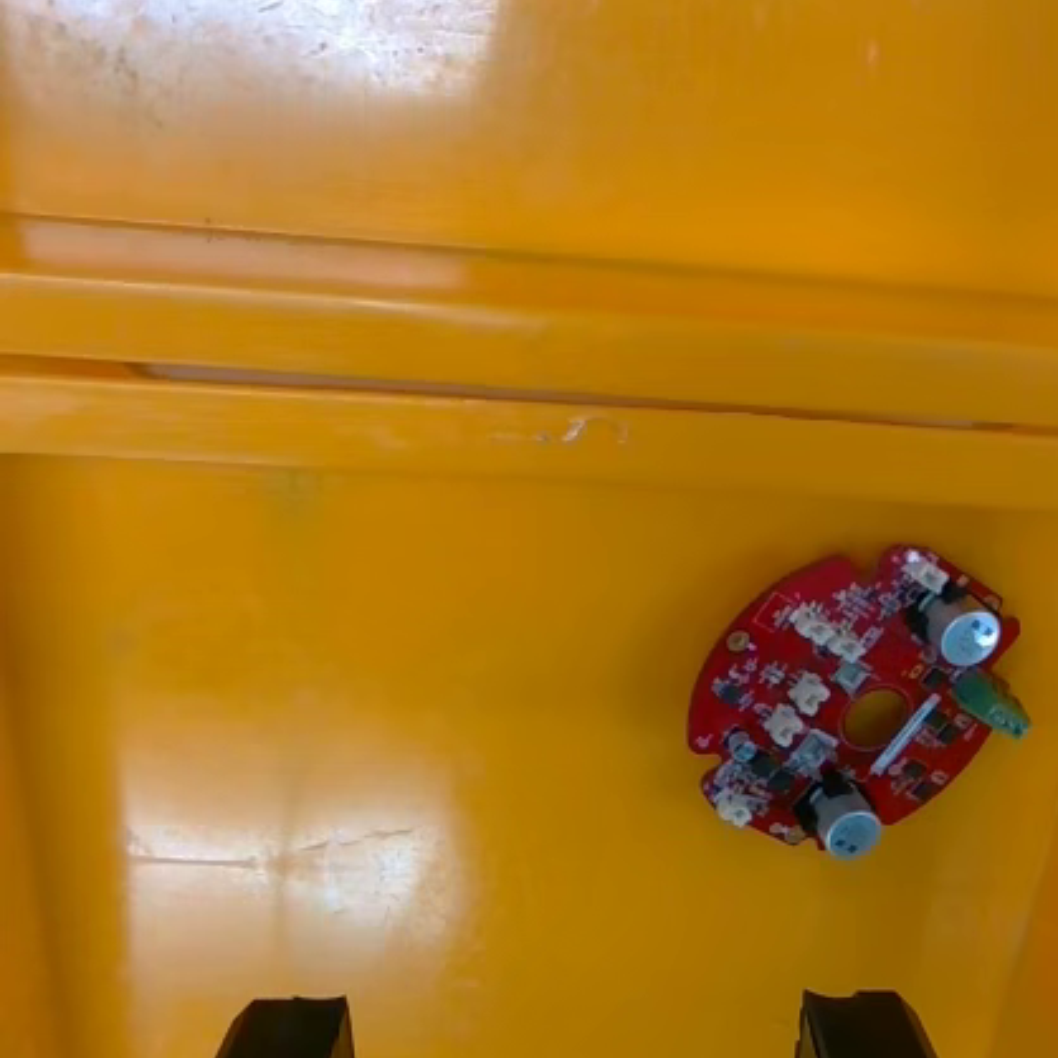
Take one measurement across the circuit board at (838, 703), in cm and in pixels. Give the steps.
Physical span ≈ 9.1 cm
Edge pixels: (724, 818), (967, 574)
Span in pixels = sqrt((967 - 724)^2 + (818 - 574)^2) = 344 px
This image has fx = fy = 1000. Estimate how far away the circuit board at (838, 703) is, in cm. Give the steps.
Depth = focal length * physical span / span in pixels = 1000 * 9.1 / 344 = 26.5 cm
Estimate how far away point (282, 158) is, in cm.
22.4
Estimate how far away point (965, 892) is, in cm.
30.5
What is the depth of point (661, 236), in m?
0.234
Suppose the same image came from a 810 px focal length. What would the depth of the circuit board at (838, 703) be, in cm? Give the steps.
Depth = focal length * physical span / span in pixels = 810 * 9.1 / 344 = 21.4 cm
